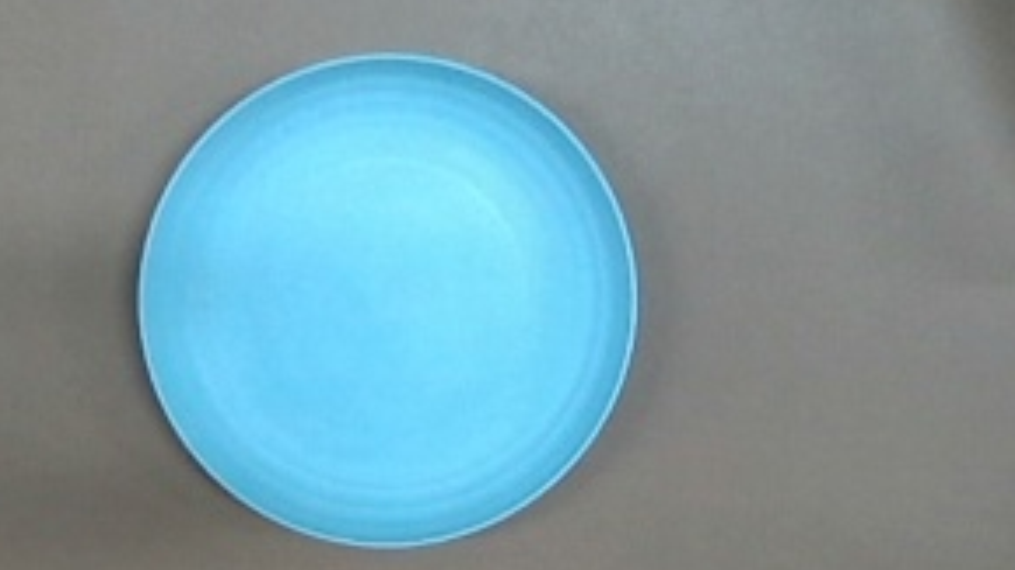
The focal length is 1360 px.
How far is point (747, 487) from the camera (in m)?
0.583
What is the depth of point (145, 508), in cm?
58.0
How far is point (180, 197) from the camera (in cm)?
54.5
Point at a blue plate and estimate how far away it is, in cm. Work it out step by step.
Location: (386, 260)
Opposite edges: (141, 300), (635, 300)
Span in pixels = 635 - 141 = 494 px
Physical span ≈ 20.1 cm
Distance = focal length · physical span / span in pixels = 1360 · 20.1 / 494 = 55.3 cm
